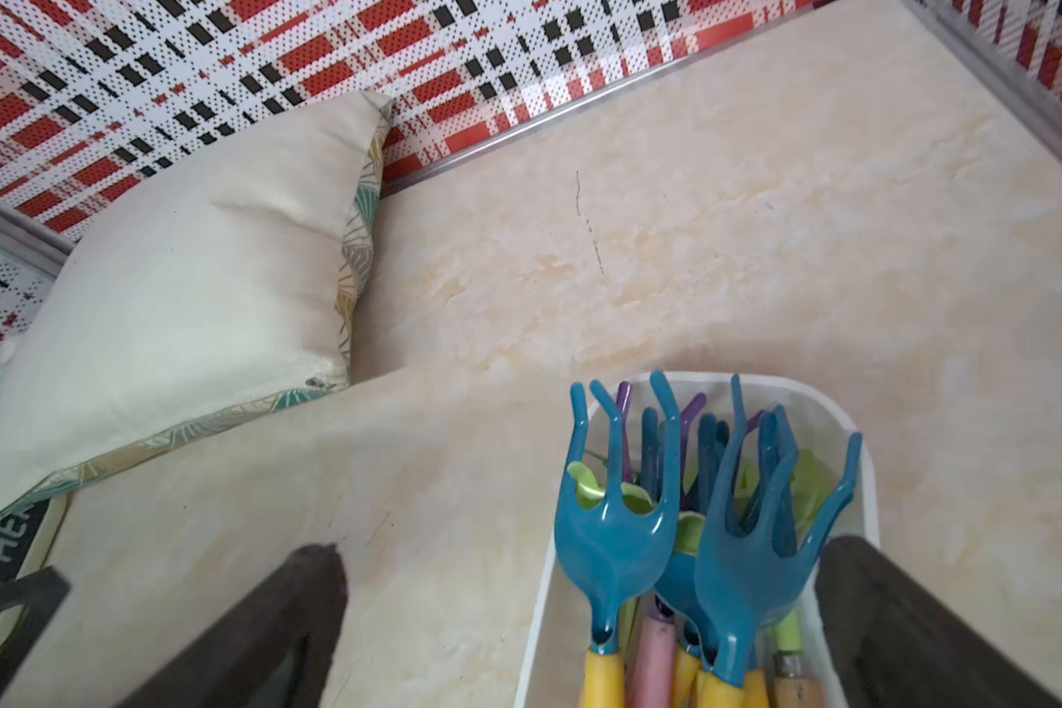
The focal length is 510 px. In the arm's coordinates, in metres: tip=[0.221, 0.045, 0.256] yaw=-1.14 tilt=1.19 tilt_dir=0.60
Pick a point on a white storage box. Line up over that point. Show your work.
White storage box: at (547, 696)
Where the gripper would land: (731, 677)
Error right in the image ≈ -0.101 m
Error up in the image ≈ -0.003 m
Image right, in the arm's axes = (cos(yaw), sin(yaw)) = (cos(-1.14), sin(-1.14)) = (0.418, -0.909)
Image up, in the arm's axes = (-sin(yaw), cos(yaw)) = (0.909, 0.418)
Move = error right * image right + error up * image up = -0.101 * (0.418, -0.909) + (-0.003) * (0.909, 0.418) = (-0.045, 0.091) m
Goal = tip + move = (0.221, 0.045) + (-0.045, 0.091) = (0.176, 0.136) m
Distance to move = sqrt((-0.045)^2 + 0.091^2) = 0.102 m
Lined up before moving (within 0.02 m)? 0.102 >= 0.02, so no
